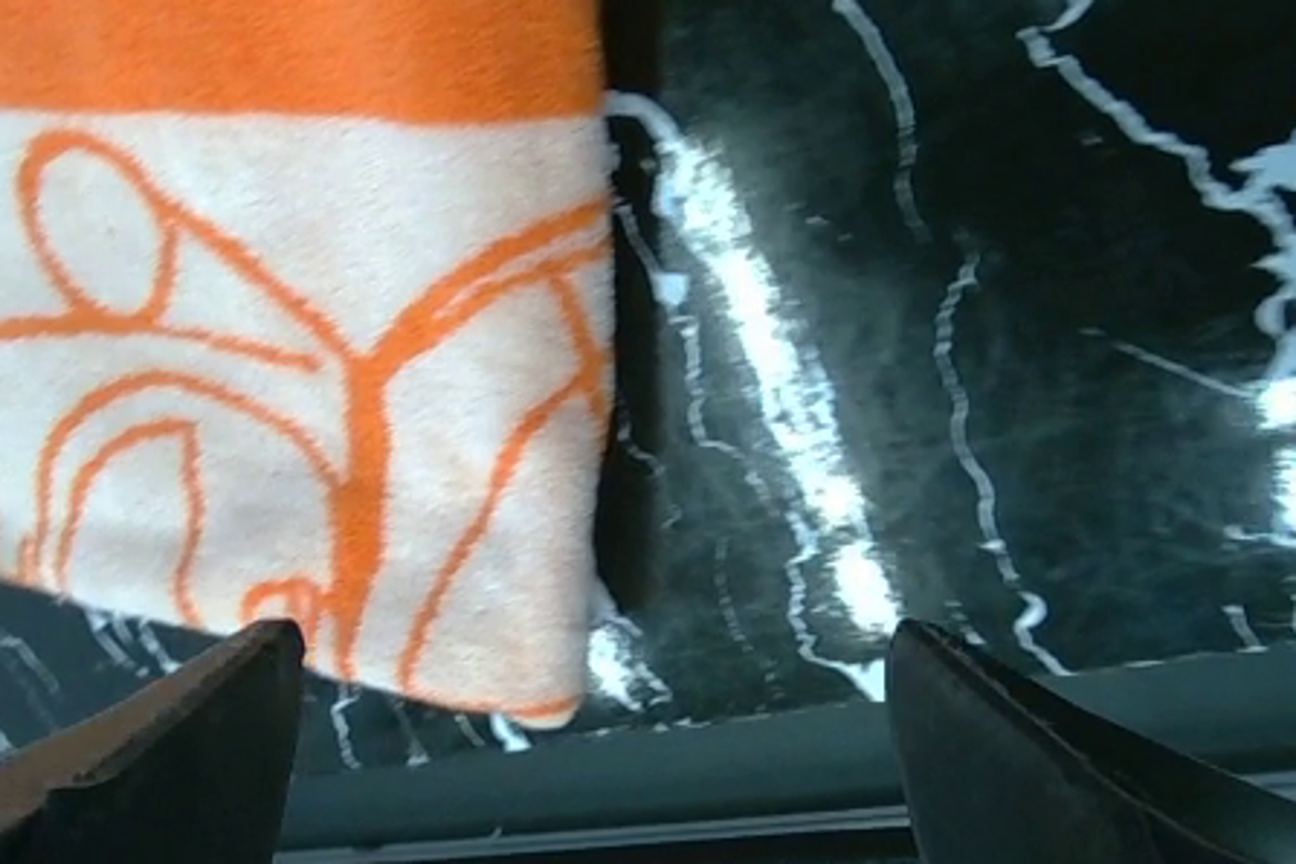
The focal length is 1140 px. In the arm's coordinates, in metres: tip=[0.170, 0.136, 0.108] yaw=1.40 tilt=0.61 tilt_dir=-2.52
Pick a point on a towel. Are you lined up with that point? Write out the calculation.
Towel: at (140, 175)
Going straight down, the gripper lands at: (816, 408)
Error right in the image ≈ -0.145 m
Error up in the image ≈ 0.041 m
Image right, in the arm's axes = (cos(yaw), sin(yaw)) = (cos(1.40), sin(1.40)) = (0.170, 0.985)
Image up, in the arm's axes = (-sin(yaw), cos(yaw)) = (-0.985, 0.170)
Move = error right * image right + error up * image up = -0.145 * (0.170, 0.985) + 0.041 * (-0.985, 0.170) = (-0.065, -0.136) m
New position = tip + move = (0.170, 0.136) + (-0.065, -0.136) = (0.105, 0.000) m
Distance to move = sqrt((-0.065)^2 + (-0.136)^2) = 0.151 m
Lined up (within 0.02 m)? 0.151 >= 0.02, so no
